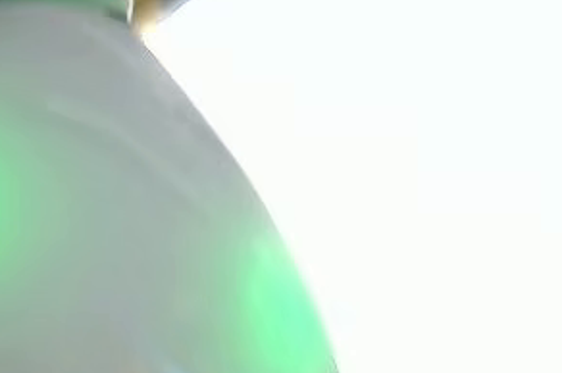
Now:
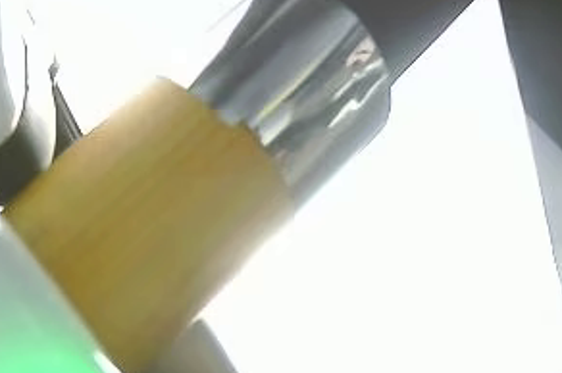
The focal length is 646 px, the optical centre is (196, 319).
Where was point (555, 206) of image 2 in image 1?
out of view
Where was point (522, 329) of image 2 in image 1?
out of view
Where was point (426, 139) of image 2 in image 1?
[518, 138]
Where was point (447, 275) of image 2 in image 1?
[522, 286]
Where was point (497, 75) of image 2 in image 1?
out of view
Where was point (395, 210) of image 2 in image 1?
[488, 211]
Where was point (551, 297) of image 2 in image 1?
out of view
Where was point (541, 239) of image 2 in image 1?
out of view
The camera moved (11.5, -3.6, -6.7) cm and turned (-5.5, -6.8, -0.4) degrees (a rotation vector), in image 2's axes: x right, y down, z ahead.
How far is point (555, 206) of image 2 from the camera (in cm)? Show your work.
Match in image 1: out of view, so can't triangulate
Depth ~ 60.3 cm
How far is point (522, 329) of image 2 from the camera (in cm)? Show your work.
Match in image 1: out of view, so can't triangulate
Depth ~ 64.3 cm
